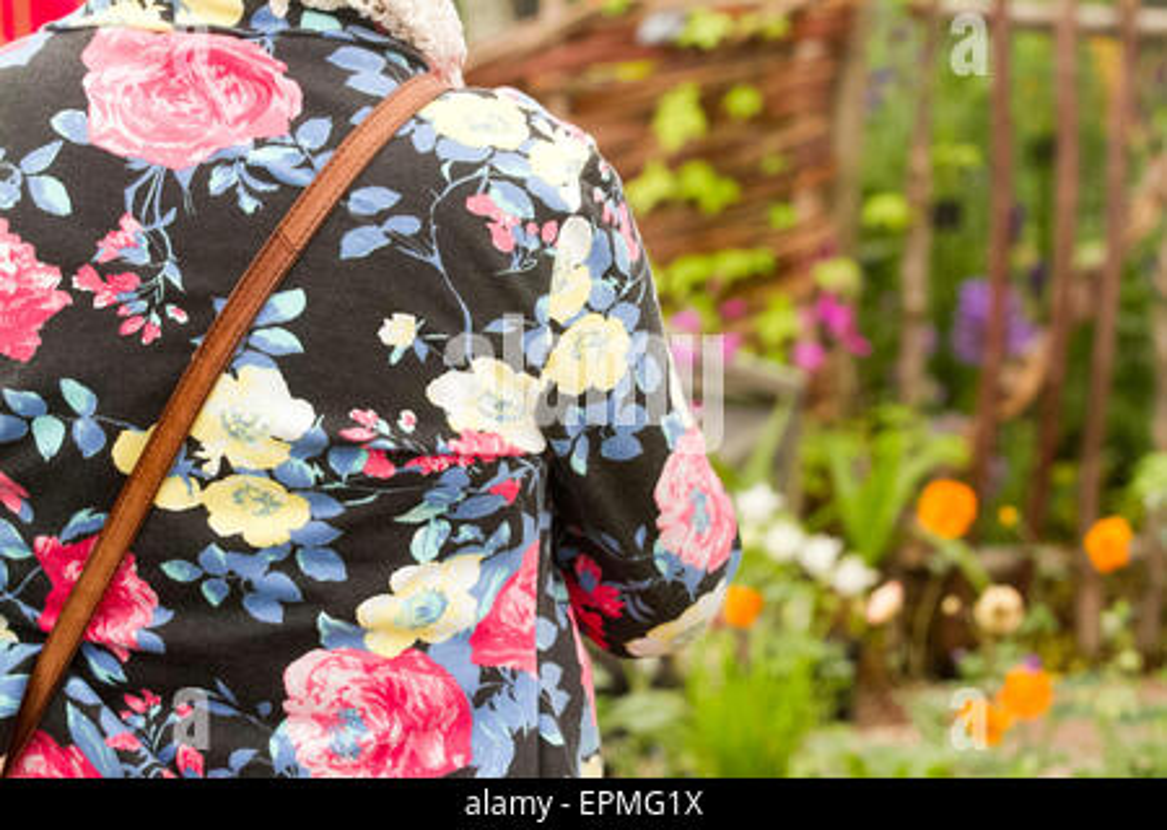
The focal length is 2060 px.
the point at [610, 483] → the jacket sleeve at [628, 444] length: 2.8cm.
the jacket sleeve distance from lens: 119.8cm.
the point at [610, 483] depth from viewpoint: 120.9cm.
the point at [644, 520] depth (from camera): 122.5cm.
the point at [24, 545] observed depth: 116.6cm.
camera depth of the point at [27, 439]: 115.7cm.
dist the point at [24, 545] to the point at [27, 439]: 6.1cm.
